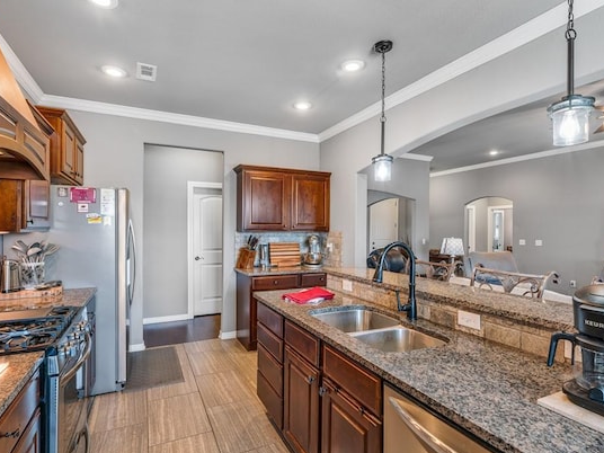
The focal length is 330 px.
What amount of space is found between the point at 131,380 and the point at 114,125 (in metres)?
2.73

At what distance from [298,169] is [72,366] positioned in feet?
11.4

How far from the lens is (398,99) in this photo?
3364 millimetres

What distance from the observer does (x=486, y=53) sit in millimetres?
2517

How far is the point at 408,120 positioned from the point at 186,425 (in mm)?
3305

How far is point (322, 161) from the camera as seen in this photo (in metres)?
4.82

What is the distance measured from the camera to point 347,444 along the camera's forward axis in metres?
1.47

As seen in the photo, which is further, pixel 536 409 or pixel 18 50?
pixel 18 50

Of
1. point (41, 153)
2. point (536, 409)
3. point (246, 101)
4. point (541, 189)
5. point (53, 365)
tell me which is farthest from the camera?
point (541, 189)

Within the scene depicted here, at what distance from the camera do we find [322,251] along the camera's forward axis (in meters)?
4.73

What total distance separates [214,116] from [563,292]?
6.74 meters

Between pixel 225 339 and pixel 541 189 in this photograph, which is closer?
pixel 225 339

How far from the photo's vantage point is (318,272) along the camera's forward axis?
13.4ft

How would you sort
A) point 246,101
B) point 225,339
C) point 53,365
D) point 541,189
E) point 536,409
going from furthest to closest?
1. point 541,189
2. point 225,339
3. point 246,101
4. point 53,365
5. point 536,409

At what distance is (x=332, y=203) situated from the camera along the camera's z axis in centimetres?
458

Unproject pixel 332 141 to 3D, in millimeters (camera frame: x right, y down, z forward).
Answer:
(426, -1177, 4580)

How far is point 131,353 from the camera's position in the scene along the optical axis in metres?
3.76

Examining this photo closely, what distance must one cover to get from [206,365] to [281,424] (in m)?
1.59

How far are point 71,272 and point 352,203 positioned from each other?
3063 mm

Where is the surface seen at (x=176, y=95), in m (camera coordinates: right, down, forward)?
(-1.30, -1.35, 3.37)

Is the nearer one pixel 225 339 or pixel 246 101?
pixel 246 101

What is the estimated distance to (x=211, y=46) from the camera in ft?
8.17

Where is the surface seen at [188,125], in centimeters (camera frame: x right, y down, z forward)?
(-141, -125, 406)
